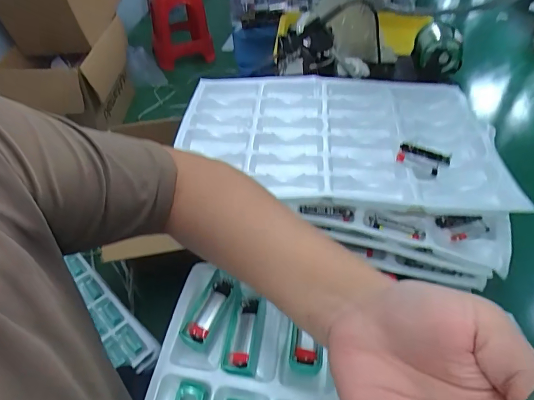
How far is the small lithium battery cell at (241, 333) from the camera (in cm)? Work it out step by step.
Edges: (248, 299), (237, 368)
True size: about 6.5 cm
Size in pixels = sqrt((248 - 237)^2 + (368 - 299)^2) = 70 px
Focal length: about 390 px
Depth = focal length * true size / size in pixels = 390 * 6.5 / 70 = 36.2 cm
